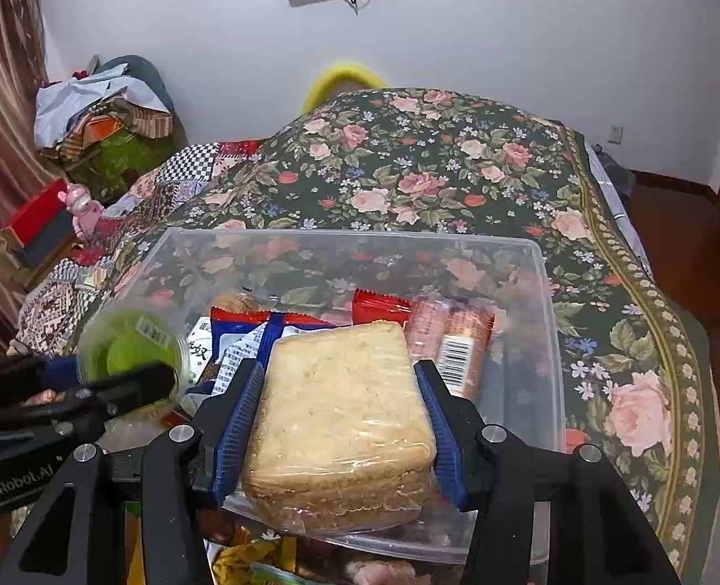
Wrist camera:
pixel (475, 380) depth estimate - 156mm
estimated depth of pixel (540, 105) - 1182mm
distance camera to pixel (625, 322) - 207mm
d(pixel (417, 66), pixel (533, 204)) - 1125mm
